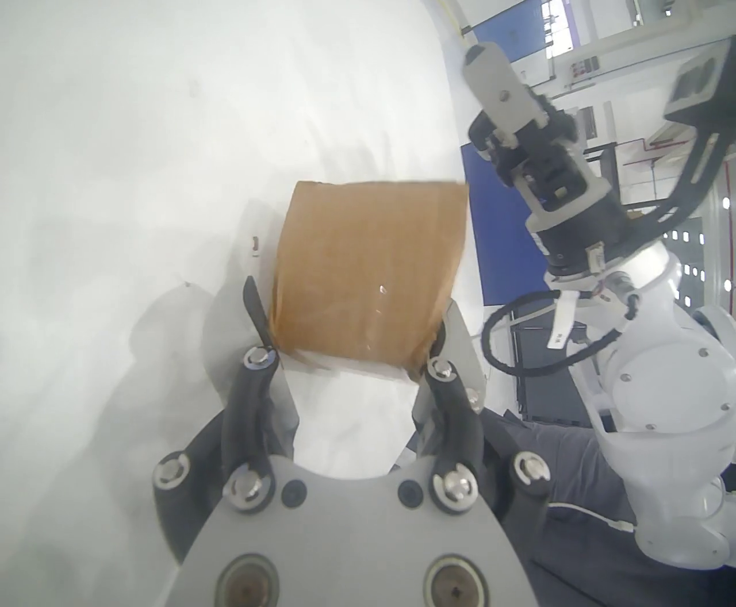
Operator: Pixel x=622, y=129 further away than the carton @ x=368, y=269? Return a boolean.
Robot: True
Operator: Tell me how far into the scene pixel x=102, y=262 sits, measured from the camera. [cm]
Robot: 9.8
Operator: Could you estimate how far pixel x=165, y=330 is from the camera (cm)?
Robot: 11.4
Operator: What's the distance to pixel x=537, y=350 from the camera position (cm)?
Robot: 419.3
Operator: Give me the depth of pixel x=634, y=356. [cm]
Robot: 17.4
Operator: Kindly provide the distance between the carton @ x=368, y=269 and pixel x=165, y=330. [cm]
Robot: 8.9
